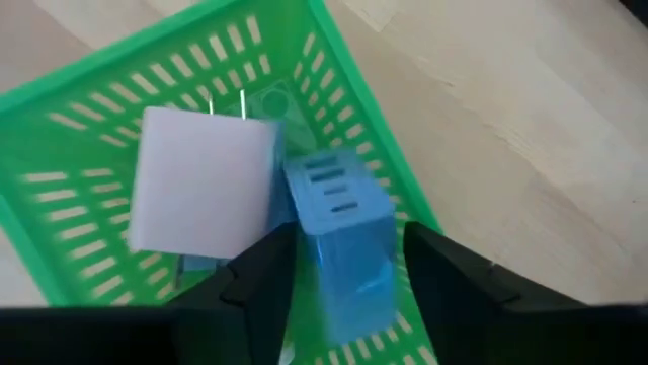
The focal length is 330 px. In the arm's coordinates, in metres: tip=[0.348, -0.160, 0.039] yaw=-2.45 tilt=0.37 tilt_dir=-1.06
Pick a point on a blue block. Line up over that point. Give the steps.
Blue block: at (342, 243)
Spot straight below the gripper: (354, 236)
Error right in the picture ≈ -0.006 m
Error up in the picture ≈ 0.001 m
Picture right, in the arm's axes = (cos(yaw), sin(yaw)) = (cos(-2.45), sin(-2.45)) = (-0.770, -0.638)
Picture up, in the arm's axes = (-sin(yaw), cos(yaw)) = (0.638, -0.770)
Move = error right × picture right + error up × picture up = -0.006 × (-0.770, -0.638) + 0.001 × (0.638, -0.770) = (0.005, 0.003) m
New position = tip + move = (0.348, -0.160) + (0.005, 0.003) = (0.353, -0.157) m
Length of the move = √(0.005² + 0.003²) = 0.006 m
Lined up before moving (within 0.02 m)? 0.006 < 0.02, so yes
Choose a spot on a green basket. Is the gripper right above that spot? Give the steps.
Green basket: at (344, 82)
Spot straight below the gripper: (354, 236)
Error right in the picture ≈ -0.003 m
Error up in the picture ≈ 0.051 m
Picture right, in the arm's axes = (cos(yaw), sin(yaw)) = (cos(-2.45), sin(-2.45)) = (-0.770, -0.638)
Picture up, in the arm's axes = (-sin(yaw), cos(yaw)) = (0.638, -0.770)
Move = error right × picture right + error up × picture up = -0.003 × (-0.770, -0.638) + 0.051 × (0.638, -0.770) = (0.035, -0.037) m
New position = tip + move = (0.348, -0.160) + (0.035, -0.037) = (0.383, -0.197) m
Length of the move = √(0.035² + (-0.037)²) = 0.051 m
Lined up (within 0.02 m)? 0.051 ≥ 0.02, so no
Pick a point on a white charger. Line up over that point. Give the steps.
White charger: at (203, 193)
Spot straight below the gripper: (354, 236)
Error right in the picture ≈ -0.048 m
Error up in the picture ≈ 0.015 m
Picture right, in the arm's axes = (cos(yaw), sin(yaw)) = (cos(-2.45), sin(-2.45)) = (-0.770, -0.638)
Picture up, in the arm's axes = (-sin(yaw), cos(yaw)) = (0.638, -0.770)
Move = error right × picture right + error up × picture up = -0.048 × (-0.770, -0.638) + 0.015 × (0.638, -0.770) = (0.047, 0.019) m
New position = tip + move = (0.348, -0.160) + (0.047, 0.019) = (0.395, -0.141) m
Length of the move = √(0.047² + 0.019²) = 0.051 m
Lined up before moving (within 0.02 m)? 0.051 ≥ 0.02, so no
